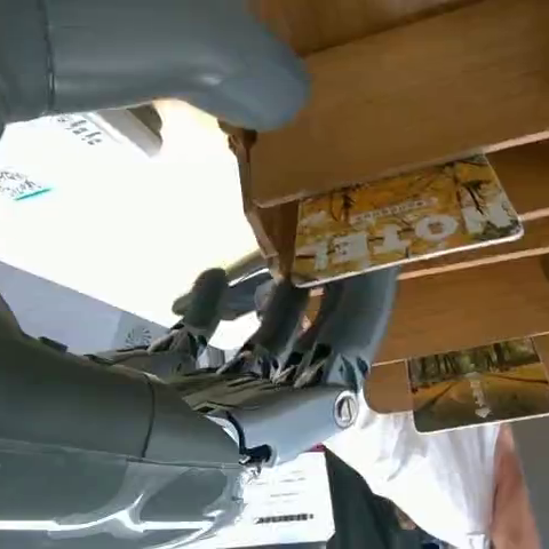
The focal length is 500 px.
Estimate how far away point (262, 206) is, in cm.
15.5
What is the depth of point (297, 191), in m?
0.150
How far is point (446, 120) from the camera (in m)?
0.143
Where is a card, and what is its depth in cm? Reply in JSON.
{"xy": [430, 212], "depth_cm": 12.6}
